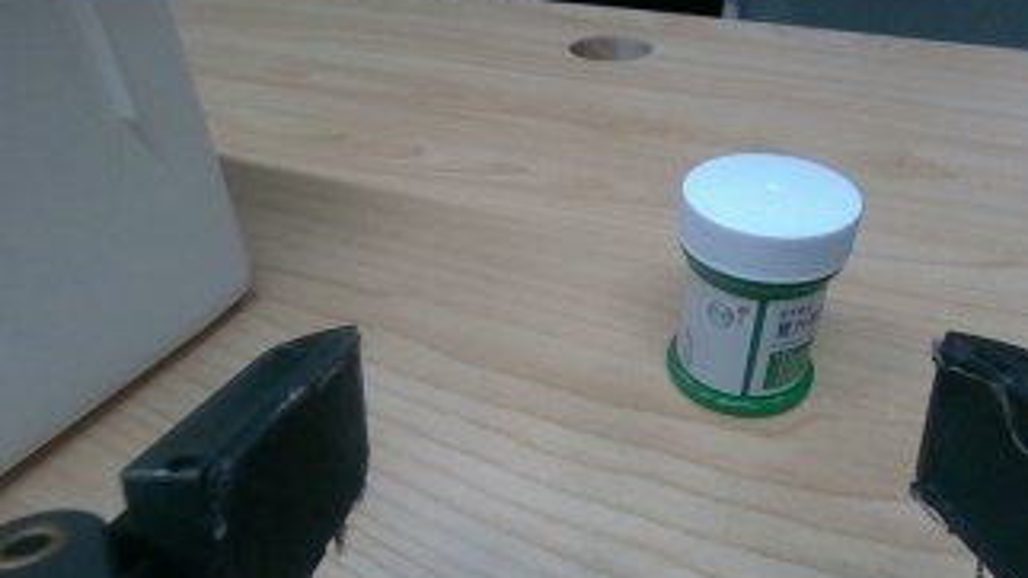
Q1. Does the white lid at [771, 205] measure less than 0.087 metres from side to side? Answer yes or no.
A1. yes

